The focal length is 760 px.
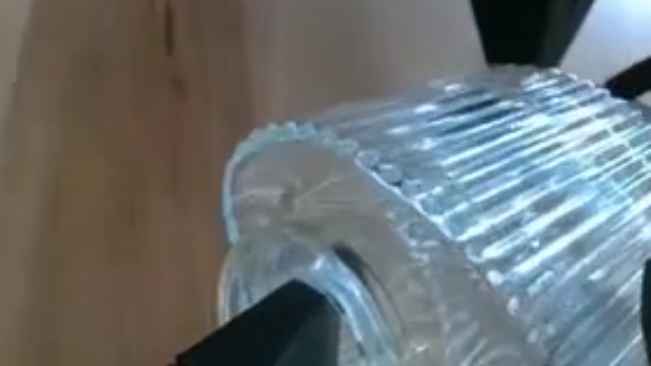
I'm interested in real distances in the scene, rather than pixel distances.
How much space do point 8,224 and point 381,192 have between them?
5.4 cm

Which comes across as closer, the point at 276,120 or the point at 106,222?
the point at 106,222

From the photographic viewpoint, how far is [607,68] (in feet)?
0.77

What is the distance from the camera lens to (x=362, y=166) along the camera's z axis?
9.8 centimetres

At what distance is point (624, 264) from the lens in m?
0.11

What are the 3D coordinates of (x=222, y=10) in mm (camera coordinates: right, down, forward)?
(-19, -34, 150)

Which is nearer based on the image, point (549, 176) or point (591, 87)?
point (549, 176)

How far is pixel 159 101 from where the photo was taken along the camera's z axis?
135 millimetres

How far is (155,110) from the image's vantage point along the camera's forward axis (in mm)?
134

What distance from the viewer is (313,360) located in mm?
88

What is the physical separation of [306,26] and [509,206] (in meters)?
0.08

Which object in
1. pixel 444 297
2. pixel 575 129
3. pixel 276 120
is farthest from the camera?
pixel 276 120

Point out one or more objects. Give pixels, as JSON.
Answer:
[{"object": "clear ribbed vase", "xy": [465, 280]}]

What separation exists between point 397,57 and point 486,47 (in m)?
0.03

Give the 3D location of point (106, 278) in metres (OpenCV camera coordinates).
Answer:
(-0.032, 0.014, 0.119)

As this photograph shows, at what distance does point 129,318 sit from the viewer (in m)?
0.12

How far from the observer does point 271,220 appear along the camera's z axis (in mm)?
110

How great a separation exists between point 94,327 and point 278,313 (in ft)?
0.13
